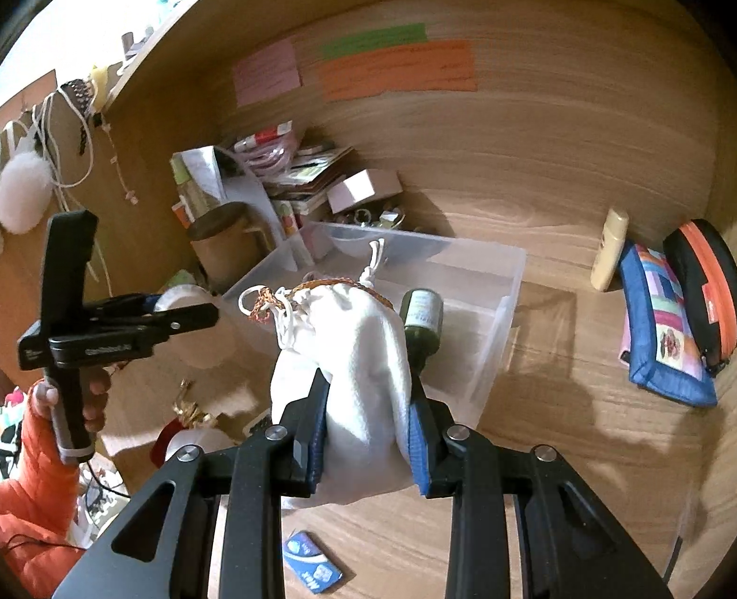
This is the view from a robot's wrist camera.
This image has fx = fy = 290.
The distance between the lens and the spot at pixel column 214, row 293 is 16.3 in.
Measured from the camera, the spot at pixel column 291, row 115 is 14.9 in away.
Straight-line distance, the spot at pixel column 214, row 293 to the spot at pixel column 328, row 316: 14.7 in.
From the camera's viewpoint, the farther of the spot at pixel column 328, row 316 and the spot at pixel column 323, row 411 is the spot at pixel column 328, row 316.
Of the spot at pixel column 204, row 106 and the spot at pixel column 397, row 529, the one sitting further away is the spot at pixel column 204, row 106.
